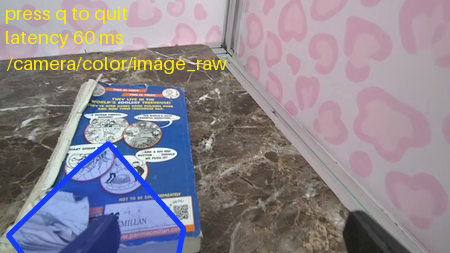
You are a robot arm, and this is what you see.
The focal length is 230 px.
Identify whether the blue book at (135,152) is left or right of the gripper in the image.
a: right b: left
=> b
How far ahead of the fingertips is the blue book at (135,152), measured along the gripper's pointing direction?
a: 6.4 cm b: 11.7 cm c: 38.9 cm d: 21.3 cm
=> b
